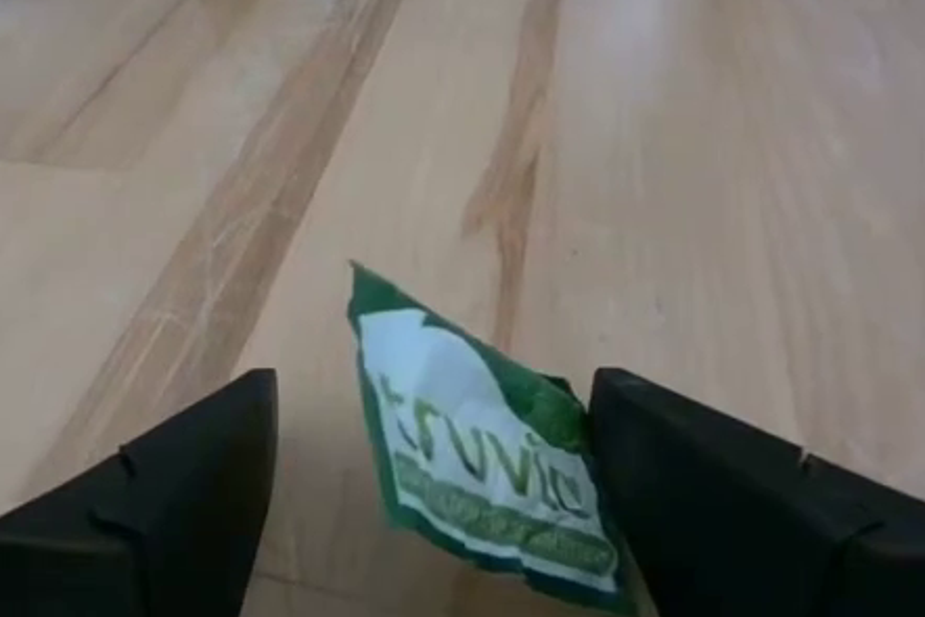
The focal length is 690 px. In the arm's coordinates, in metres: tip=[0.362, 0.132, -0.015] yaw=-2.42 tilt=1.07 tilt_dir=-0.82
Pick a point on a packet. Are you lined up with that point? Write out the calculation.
Packet: at (478, 433)
Where the gripper would land if lowered vertically: (433, 404)
Error right in the picture ≈ 0.006 m
Error up in the picture ≈ -0.012 m
Picture right, in the arm's axes = (cos(yaw), sin(yaw)) = (cos(-2.42), sin(-2.42)) = (-0.751, -0.661)
Picture up, in the arm's axes = (-sin(yaw), cos(yaw)) = (0.661, -0.751)
Move = error right × picture right + error up × picture up = 0.006 × (-0.751, -0.661) + (-0.012) × (0.661, -0.751) = (-0.012, 0.005) m
New position = tip + move = (0.362, 0.132) + (-0.012, 0.005) = (0.350, 0.137) m
Distance to move = √((-0.012)² + 0.005²) = 0.013 m
Lined up (within 0.02 m)? 0.013 < 0.02, so yes
